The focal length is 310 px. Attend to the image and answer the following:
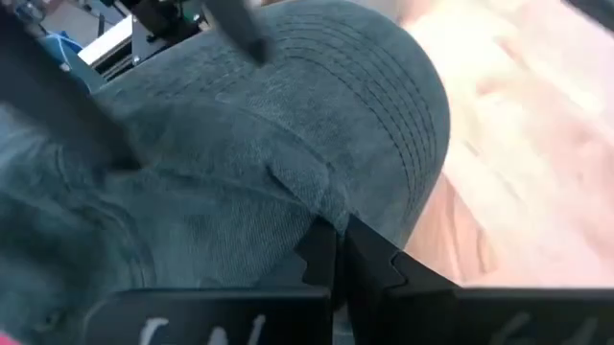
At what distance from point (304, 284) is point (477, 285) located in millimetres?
185

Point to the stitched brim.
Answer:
[393, 105]

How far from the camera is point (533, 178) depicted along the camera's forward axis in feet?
0.703

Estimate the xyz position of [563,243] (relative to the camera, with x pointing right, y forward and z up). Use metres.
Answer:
(0.159, 0.192, -0.043)

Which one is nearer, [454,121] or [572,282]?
[572,282]

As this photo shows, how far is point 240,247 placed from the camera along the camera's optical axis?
0.339 feet

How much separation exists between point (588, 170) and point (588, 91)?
0.212ft

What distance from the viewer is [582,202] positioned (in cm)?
19.7

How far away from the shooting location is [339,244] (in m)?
0.087

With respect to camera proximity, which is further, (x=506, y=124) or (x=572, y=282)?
(x=506, y=124)

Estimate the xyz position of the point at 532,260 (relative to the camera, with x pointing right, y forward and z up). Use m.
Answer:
(0.142, 0.195, -0.054)

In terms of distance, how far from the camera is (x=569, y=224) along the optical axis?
0.195 m

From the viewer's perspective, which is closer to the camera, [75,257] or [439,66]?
[75,257]

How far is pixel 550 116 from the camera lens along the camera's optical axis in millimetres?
228

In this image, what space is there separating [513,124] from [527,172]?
42 mm

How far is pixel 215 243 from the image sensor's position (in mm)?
105

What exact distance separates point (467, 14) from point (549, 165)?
0.556 feet

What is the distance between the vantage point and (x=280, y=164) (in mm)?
99
